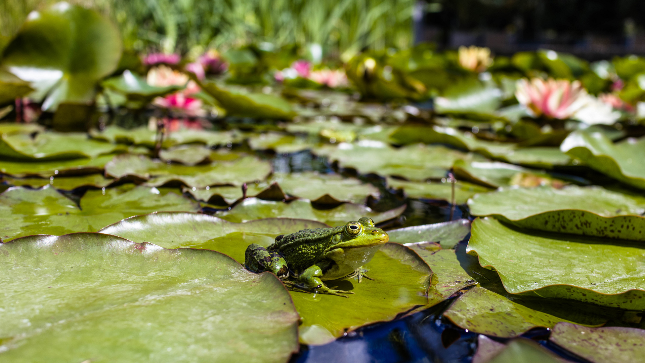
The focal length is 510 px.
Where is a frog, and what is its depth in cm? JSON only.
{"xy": [319, 255], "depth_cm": 28.9}
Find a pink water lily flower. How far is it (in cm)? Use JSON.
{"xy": [551, 97], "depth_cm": 66.9}
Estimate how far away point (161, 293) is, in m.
0.242
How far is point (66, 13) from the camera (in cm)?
54.5
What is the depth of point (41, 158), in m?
0.452
